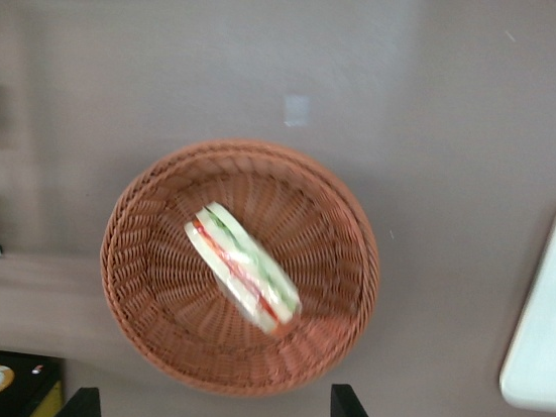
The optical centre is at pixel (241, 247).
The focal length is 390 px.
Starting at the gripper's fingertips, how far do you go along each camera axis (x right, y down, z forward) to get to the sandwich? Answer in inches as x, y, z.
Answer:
[0.5, -1.4, 8.3]
